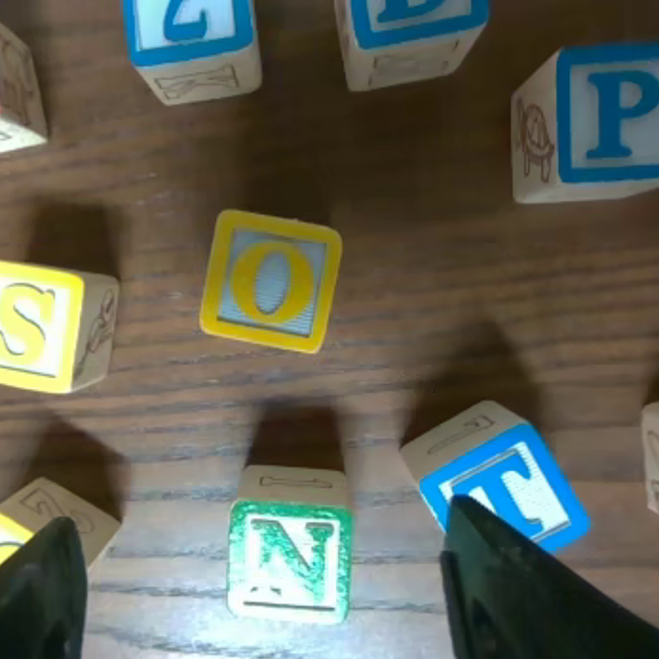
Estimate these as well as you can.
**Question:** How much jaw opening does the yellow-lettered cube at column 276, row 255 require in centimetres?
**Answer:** 3.0

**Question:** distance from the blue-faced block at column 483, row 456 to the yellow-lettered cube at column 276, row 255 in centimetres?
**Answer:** 6.7

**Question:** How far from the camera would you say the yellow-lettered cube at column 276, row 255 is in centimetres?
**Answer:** 14.4

